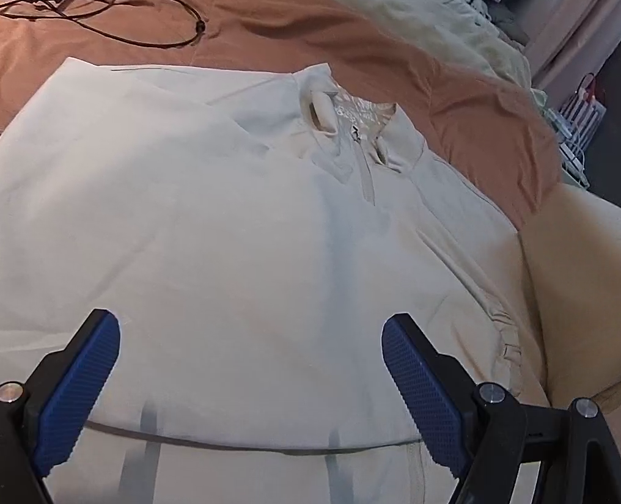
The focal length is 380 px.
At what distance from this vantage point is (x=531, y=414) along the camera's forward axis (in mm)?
76

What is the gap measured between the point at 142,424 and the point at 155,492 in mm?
35

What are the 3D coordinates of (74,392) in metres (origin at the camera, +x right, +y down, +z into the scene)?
(-0.055, 0.036, 0.074)

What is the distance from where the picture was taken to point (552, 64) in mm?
1247

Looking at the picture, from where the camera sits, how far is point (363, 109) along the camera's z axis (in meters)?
0.486

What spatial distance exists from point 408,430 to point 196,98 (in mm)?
325

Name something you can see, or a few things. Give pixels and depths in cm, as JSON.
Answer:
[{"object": "pale grey jacket", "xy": [201, 241], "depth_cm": 23.8}]

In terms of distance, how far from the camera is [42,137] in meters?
0.207

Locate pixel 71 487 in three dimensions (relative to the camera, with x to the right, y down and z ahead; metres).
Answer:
(-0.098, 0.109, 0.117)

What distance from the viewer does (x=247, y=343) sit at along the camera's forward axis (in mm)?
212

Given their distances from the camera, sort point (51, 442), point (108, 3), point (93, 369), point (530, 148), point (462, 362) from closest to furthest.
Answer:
point (51, 442)
point (93, 369)
point (462, 362)
point (108, 3)
point (530, 148)

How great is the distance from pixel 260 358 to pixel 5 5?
19.37 inches

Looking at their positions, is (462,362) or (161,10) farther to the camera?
(161,10)

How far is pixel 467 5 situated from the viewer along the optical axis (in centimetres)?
126.9

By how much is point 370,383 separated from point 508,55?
3.368ft

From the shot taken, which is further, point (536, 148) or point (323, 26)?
point (536, 148)

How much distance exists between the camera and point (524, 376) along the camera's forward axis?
0.329m

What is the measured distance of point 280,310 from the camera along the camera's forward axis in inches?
9.32
